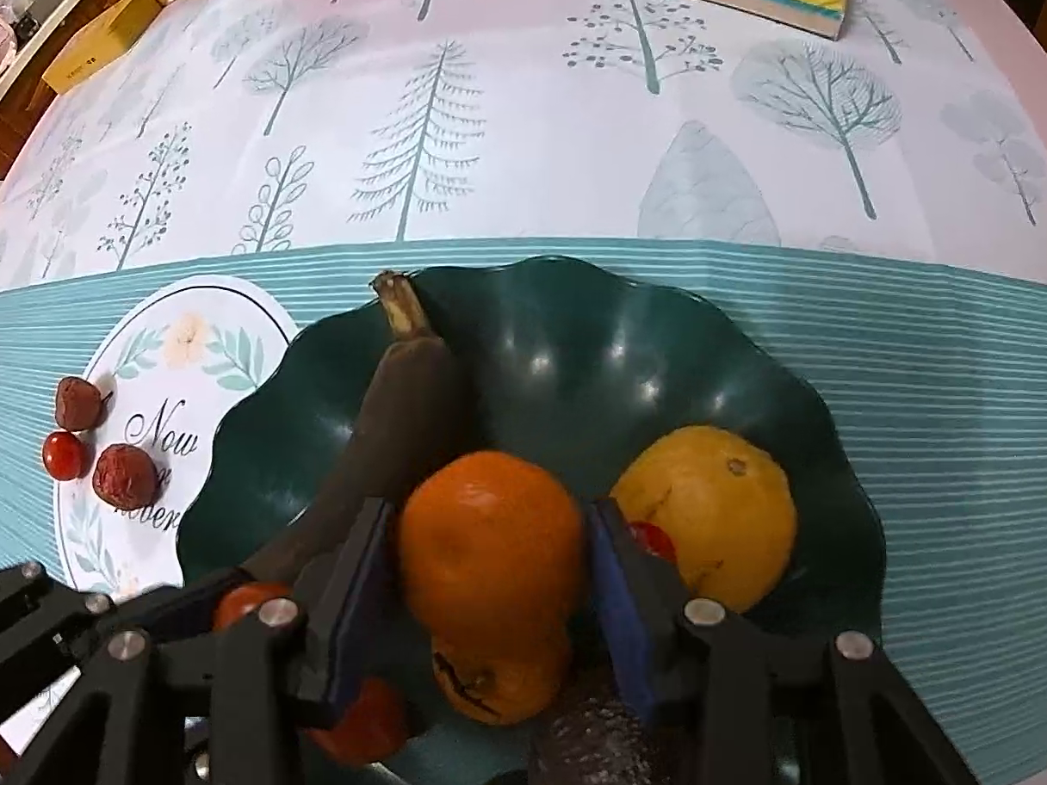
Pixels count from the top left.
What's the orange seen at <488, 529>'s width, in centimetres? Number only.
4
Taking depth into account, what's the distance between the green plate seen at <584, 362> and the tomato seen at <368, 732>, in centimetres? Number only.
13
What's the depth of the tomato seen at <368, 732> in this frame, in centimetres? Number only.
13
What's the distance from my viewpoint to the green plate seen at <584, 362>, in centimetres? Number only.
17
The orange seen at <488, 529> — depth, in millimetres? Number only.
100
